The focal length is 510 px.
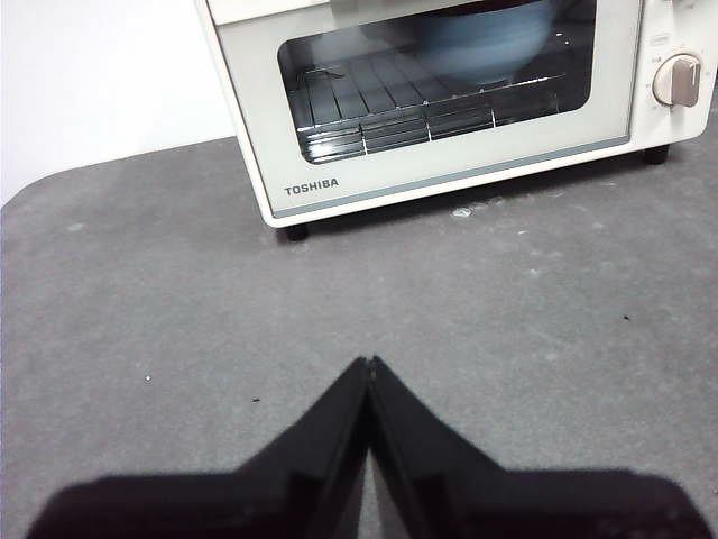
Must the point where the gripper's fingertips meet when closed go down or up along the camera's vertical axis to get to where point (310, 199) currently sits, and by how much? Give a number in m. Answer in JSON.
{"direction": "up", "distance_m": 0.083}

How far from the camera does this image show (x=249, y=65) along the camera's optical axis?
0.338m

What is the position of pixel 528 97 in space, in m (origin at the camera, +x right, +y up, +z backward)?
(0.121, 0.130, -0.383)

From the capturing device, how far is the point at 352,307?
34.5 cm

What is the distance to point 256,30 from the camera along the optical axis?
1.077ft

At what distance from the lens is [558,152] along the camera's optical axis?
0.407m

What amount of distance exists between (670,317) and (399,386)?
24.4cm

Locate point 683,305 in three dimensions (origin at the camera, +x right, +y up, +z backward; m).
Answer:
(0.183, -0.021, -0.296)

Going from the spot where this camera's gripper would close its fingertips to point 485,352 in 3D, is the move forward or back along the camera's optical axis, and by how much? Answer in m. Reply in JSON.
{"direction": "forward", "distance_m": 0.158}

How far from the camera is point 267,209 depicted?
0.397m

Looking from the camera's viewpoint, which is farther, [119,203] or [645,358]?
[119,203]

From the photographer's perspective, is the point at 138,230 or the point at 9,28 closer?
the point at 138,230

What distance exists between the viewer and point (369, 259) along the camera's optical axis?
391mm

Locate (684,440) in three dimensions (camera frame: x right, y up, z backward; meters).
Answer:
(0.140, -0.075, -0.226)

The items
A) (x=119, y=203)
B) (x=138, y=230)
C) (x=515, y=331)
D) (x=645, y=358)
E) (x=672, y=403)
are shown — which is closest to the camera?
(x=672, y=403)

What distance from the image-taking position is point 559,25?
1.172 feet

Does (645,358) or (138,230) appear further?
(138,230)

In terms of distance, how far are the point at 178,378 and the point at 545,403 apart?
21.3 centimetres

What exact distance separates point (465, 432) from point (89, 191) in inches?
22.31

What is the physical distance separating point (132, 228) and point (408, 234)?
0.283 m

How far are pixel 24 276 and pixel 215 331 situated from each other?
23.9cm

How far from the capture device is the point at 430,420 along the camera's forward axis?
9.6 centimetres

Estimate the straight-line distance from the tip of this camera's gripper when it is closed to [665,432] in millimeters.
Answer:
173

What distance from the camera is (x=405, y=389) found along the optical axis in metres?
0.110

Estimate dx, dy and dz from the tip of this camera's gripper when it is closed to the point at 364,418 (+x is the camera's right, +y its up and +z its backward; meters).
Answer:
(-0.001, -0.005, 0.023)

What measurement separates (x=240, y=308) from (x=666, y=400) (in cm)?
26.5

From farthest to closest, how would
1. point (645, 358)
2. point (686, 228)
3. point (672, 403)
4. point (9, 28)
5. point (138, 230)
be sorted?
1. point (9, 28)
2. point (138, 230)
3. point (686, 228)
4. point (645, 358)
5. point (672, 403)
